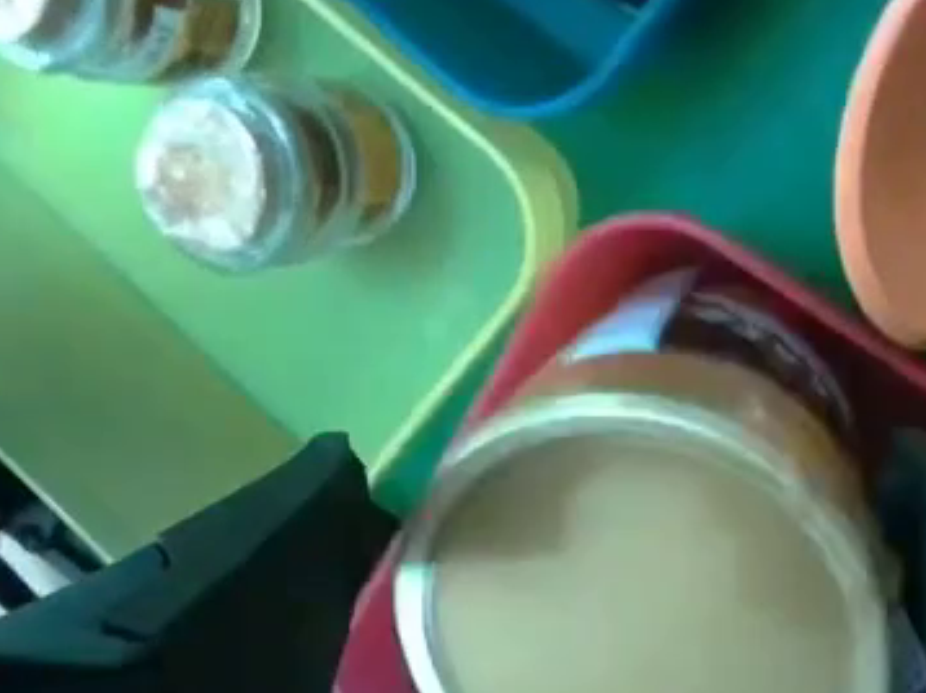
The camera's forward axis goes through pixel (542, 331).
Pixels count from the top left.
Please provide the x, y, z coordinates, in cm, of the lid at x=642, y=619 in a frame centered at the closed fingertips of the gripper and aligned with the camera (x right, y up, z forward). Answer: [0.2, -1.5, -1.0]
hey, could you tell me where the tan-lidded jar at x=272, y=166 is compared to the gripper's fingertips? i'd like x, y, z in cm, with the camera's axes being x right, y up, z forward. Answer: [-6.4, 5.2, 5.7]
